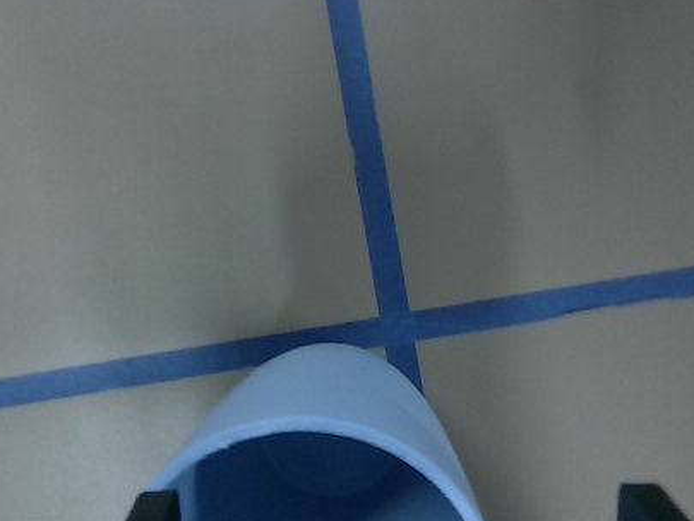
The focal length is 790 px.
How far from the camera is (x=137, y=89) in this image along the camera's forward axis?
0.792ft

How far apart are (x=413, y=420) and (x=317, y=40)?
0.395ft

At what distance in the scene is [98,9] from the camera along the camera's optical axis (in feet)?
0.78

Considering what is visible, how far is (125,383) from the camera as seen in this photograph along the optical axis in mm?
256

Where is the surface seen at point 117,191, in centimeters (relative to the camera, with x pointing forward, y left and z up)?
(24.6, 7.2, 2.2)

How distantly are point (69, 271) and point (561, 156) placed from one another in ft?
0.52

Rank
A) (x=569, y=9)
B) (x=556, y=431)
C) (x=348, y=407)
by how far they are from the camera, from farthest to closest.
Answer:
(x=556, y=431) > (x=569, y=9) > (x=348, y=407)

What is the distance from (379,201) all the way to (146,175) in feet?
0.24

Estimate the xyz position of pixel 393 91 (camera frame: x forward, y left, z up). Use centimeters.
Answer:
(24.0, -1.4, 5.2)

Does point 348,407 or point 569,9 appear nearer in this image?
point 348,407

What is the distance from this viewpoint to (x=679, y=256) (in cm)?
24.7

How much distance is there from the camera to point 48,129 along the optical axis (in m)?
0.24

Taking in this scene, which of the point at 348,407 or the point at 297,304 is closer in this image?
the point at 348,407

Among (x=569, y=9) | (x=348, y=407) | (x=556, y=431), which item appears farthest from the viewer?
(x=556, y=431)

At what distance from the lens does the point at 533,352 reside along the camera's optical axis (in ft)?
0.83

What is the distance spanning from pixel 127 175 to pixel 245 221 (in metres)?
0.04

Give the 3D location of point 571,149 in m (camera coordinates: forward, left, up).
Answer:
(0.242, -0.069, 0.034)

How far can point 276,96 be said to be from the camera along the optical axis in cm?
24.1

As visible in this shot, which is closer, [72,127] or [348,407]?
[348,407]

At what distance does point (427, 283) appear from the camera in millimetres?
250

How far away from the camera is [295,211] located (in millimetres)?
246

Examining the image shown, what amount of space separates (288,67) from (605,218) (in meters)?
0.11

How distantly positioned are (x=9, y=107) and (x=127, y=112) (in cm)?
3.7
